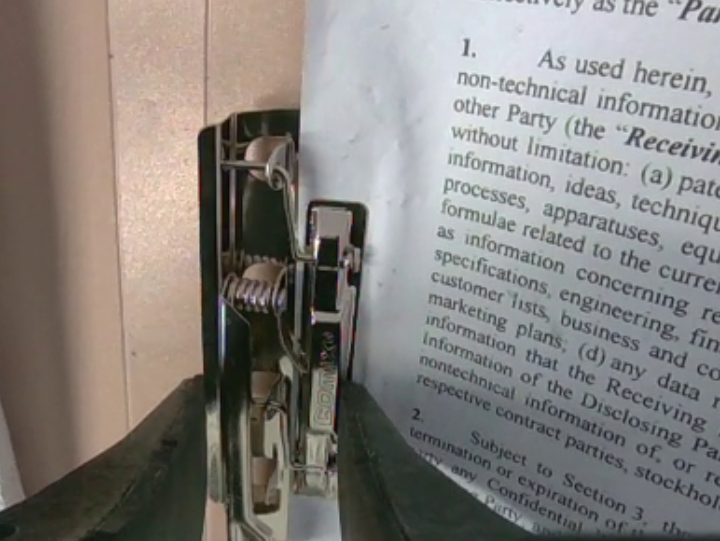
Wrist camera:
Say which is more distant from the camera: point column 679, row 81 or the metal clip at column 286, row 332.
the metal clip at column 286, row 332
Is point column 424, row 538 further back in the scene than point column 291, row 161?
no
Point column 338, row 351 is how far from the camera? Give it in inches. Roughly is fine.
5 inches
